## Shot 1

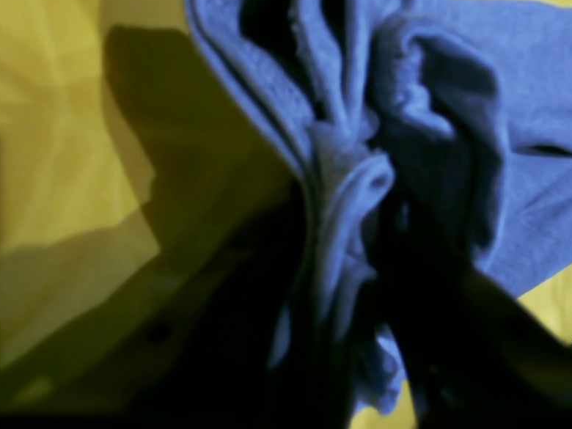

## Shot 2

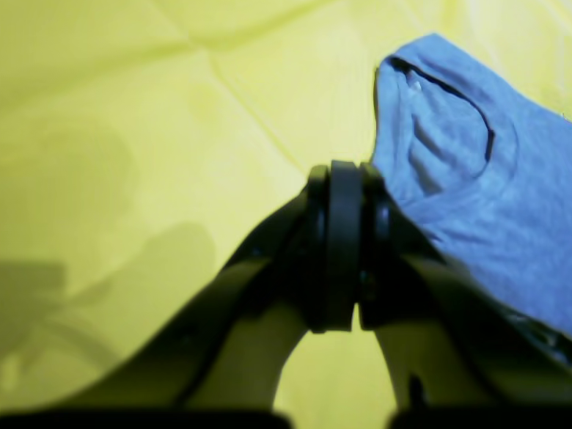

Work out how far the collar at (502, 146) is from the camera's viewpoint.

33.1 centimetres

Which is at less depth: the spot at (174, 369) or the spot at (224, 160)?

the spot at (174, 369)

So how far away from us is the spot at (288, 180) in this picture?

27.3 centimetres

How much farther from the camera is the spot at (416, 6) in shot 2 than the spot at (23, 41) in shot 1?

24.7 centimetres

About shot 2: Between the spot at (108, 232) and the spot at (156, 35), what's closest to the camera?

the spot at (108, 232)

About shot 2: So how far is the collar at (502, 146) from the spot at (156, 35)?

28.9 centimetres

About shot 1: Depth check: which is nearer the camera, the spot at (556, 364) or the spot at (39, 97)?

the spot at (556, 364)

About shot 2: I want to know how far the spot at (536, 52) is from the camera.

40.9 centimetres

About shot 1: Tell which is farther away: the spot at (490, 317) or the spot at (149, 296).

the spot at (149, 296)

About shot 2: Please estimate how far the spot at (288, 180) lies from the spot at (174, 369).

22.0 centimetres

